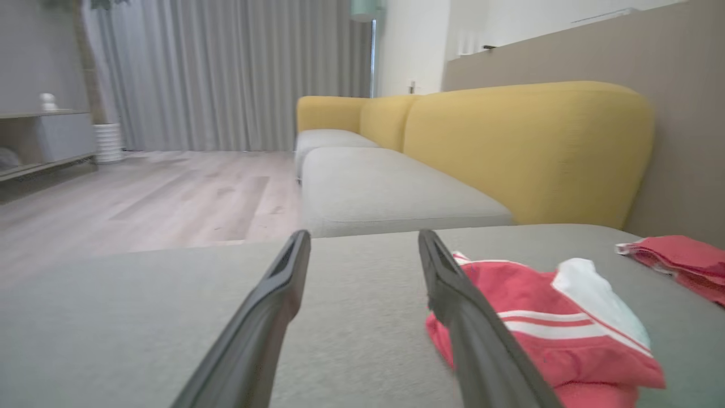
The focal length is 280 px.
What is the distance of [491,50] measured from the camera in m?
1.358

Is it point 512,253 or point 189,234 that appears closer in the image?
point 512,253

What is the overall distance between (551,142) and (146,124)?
389.7cm

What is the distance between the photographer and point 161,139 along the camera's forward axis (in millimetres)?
3165

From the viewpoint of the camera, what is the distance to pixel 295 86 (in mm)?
3334

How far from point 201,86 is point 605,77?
11.827 feet

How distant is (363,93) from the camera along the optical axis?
353.5 cm

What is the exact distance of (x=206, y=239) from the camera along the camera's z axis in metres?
1.238

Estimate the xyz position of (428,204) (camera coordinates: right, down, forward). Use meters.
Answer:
(0.170, -0.030, 0.713)

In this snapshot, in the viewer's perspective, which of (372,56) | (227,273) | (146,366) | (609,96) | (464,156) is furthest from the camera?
(372,56)

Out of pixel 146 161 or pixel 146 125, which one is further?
pixel 146 125

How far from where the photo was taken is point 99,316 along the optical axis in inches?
10.38

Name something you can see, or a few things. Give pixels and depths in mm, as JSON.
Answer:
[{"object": "garment", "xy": [543, 322], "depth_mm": 179}]

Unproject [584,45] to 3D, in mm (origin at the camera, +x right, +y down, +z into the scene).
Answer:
(754, -582, 901)

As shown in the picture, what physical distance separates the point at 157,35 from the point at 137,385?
392.0cm

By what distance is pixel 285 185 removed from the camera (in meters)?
2.101

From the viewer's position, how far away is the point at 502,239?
0.467 meters

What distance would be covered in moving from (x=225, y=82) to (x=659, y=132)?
3.653 meters
